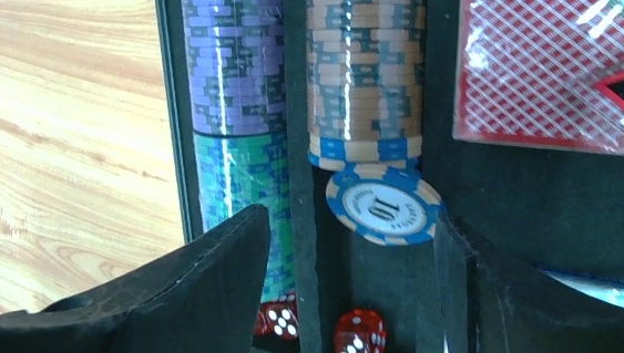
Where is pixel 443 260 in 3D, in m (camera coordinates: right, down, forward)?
(0.035, 0.022, 0.125)

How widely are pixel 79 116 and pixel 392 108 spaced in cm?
23.9

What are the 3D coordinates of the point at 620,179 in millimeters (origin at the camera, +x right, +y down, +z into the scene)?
(88, 1, 126)

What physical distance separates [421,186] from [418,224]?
0.01 metres

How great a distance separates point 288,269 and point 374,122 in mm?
79

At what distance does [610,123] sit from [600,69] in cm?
1.5

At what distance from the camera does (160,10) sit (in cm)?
18.9

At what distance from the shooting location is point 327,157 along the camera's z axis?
15.3 centimetres

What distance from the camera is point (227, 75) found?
16.5 centimetres

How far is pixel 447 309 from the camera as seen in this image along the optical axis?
0.12m

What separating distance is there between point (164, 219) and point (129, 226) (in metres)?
0.03

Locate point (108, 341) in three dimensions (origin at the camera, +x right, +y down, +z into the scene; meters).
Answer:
(-0.026, 0.021, 0.065)

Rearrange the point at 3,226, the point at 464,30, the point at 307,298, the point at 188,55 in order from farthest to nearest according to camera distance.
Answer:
the point at 3,226
the point at 307,298
the point at 188,55
the point at 464,30

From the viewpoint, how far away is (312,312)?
0.20 metres

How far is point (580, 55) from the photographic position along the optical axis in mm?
116

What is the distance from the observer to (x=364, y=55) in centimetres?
13.8

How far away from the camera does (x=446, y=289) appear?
11.9cm

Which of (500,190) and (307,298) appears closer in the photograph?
(500,190)

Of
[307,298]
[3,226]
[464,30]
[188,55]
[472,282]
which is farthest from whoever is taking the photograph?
[3,226]

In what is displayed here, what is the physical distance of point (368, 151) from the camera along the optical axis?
14.6 centimetres

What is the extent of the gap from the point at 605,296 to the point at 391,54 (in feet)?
0.31

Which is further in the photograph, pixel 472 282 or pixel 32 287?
pixel 32 287

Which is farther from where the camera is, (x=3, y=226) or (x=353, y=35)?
(x=3, y=226)
